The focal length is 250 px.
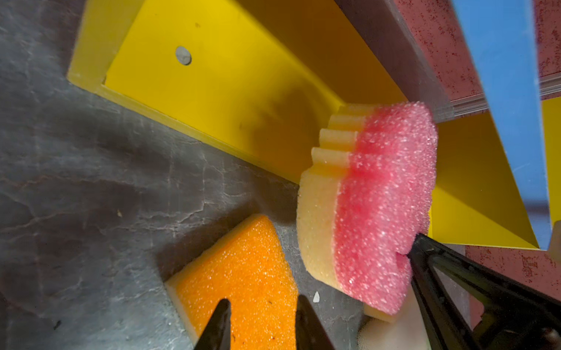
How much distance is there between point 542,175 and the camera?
141mm

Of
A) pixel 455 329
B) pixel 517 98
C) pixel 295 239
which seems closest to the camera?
pixel 517 98

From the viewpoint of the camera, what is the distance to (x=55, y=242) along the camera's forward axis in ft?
0.33

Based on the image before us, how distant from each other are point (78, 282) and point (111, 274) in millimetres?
13

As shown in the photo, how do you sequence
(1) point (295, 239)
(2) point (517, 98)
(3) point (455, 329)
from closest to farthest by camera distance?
(2) point (517, 98) → (3) point (455, 329) → (1) point (295, 239)

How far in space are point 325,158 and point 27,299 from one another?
135 millimetres

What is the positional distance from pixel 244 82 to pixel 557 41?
0.75 m

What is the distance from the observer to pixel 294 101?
20.7cm

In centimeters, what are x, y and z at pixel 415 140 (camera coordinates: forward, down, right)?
(12.3, -1.6, 6.4)

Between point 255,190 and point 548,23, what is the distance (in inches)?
27.65

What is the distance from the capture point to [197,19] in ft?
0.48

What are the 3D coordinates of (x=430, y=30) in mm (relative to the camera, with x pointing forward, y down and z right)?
(557, -293, 322)

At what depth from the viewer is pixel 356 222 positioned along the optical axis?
105mm

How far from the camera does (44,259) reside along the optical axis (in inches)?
3.82

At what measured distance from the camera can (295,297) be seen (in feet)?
0.57

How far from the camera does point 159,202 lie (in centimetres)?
13.3

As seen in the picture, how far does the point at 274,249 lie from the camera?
0.17 m

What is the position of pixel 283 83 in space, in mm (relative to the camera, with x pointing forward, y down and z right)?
(198, -68, 2)

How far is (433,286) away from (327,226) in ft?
0.28

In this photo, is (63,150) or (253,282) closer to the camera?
(63,150)

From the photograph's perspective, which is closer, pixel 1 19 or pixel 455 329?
pixel 1 19

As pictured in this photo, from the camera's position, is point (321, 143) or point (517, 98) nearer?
point (517, 98)
